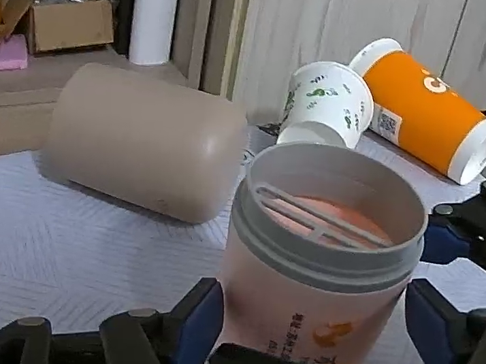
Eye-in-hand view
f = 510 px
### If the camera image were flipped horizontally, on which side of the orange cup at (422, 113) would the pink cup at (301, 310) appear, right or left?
Right

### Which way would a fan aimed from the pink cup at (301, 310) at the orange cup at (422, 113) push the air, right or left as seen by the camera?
Right

